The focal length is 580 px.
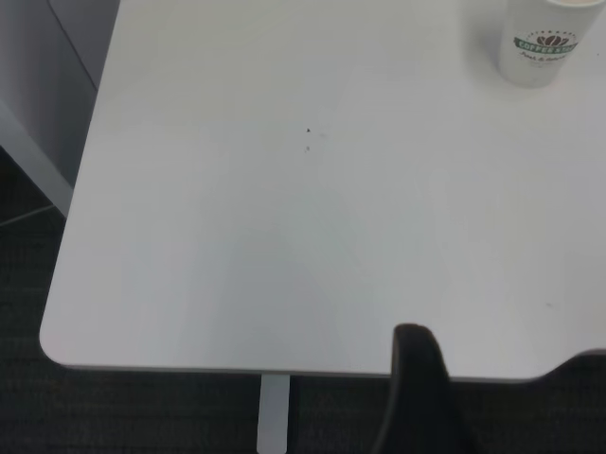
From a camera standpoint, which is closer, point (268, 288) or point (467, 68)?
point (268, 288)

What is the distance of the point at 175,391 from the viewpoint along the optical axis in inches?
53.68

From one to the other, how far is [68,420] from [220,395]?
35.3cm

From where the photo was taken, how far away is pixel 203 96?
0.600m

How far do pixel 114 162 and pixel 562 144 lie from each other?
1.413 ft

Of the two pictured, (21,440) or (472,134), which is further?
(21,440)

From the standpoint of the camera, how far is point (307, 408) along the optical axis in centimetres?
132.9

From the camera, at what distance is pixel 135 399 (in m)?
1.362

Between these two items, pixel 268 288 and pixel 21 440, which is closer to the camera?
pixel 268 288

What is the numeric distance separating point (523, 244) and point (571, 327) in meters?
0.080

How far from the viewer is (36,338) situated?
144.0cm

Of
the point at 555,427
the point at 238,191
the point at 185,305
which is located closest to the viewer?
the point at 185,305

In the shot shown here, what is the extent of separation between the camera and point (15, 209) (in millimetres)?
1599

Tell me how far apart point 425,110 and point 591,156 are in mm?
159

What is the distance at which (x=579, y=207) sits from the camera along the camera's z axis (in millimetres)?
523

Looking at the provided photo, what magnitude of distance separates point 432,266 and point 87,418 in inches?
44.13

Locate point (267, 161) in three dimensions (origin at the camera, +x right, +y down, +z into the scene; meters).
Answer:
(-0.041, -0.071, 0.562)

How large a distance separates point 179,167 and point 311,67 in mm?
175

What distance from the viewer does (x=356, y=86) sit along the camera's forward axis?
595mm

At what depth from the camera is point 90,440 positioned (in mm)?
1332

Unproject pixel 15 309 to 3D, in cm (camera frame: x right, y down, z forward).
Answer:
(-73.9, 19.1, 147.5)

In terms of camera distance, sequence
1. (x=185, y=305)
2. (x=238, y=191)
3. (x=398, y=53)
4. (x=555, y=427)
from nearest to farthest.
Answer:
(x=185, y=305) → (x=238, y=191) → (x=398, y=53) → (x=555, y=427)

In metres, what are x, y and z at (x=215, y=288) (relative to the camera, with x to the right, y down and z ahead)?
(-0.083, 0.048, 0.510)
